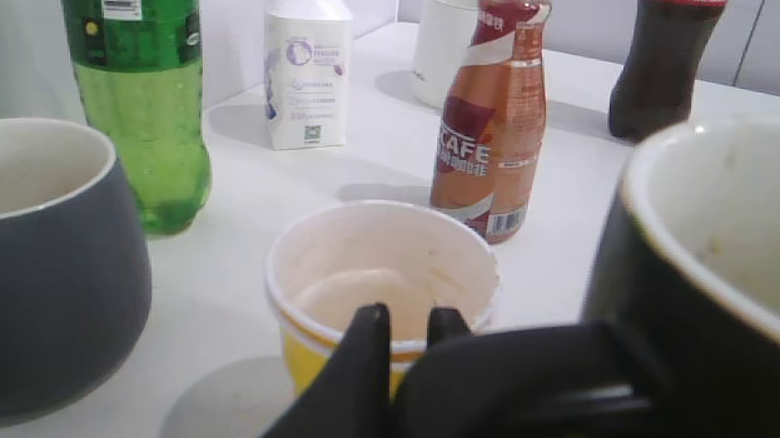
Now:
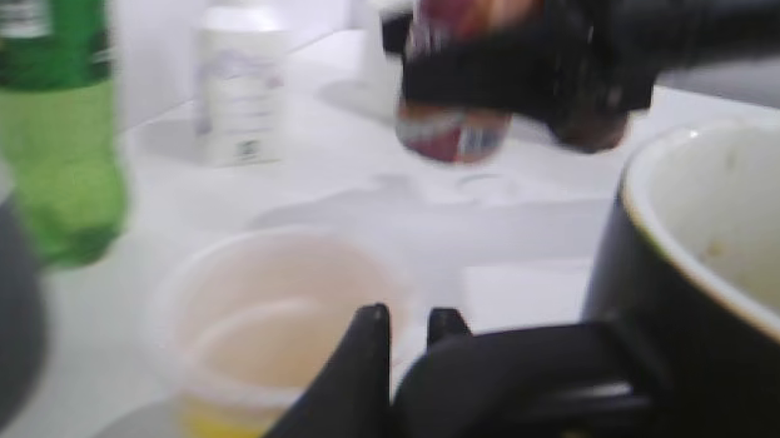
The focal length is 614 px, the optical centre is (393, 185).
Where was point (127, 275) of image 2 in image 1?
[208, 246]
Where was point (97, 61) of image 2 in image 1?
[190, 44]
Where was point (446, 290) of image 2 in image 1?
[507, 268]
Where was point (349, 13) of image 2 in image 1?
[403, 5]
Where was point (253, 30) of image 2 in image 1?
[321, 18]
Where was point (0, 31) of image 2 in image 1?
[99, 15]
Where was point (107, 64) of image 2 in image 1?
[196, 47]
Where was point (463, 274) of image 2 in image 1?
[524, 253]
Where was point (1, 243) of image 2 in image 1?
[113, 205]
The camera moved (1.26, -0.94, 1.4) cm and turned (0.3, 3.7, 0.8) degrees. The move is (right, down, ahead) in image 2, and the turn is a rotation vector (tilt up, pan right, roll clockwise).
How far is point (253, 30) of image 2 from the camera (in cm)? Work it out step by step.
Match in image 1: (321, 18)
Lens distortion: small
With the camera's turn undone = (321, 18) rotated by (-0.3, -3.7, -0.8) degrees = (278, 21)
Parallax in x = 278 - 253 = 25 px
Pixels from centre = 278 - 393 = -115 px
Depth = (focal length * move right - pixels from centre * move ahead) / parallax = (614 * 1.26 - (-115) * 1.4) / 25 = (773.64 - (-161)) / 25 = 934.64 / 25 = 37.4 cm
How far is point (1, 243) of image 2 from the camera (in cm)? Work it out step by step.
Match in image 1: (113, 205)
Lens distortion: small
With the camera's turn undone = (113, 205) rotated by (-0.3, -3.7, -0.8) degrees = (64, 213)
Parallax in x = 64 - 1 = 63 px
Pixels from centre = 64 - 393 = -329 px
Depth = (focal length * move right - pixels from centre * move ahead) / parallax = (614 * 1.26 - (-329) * 1.4) / 63 = (773.64 - (-460.6)) / 63 = 1234.24 / 63 = 19.6 cm
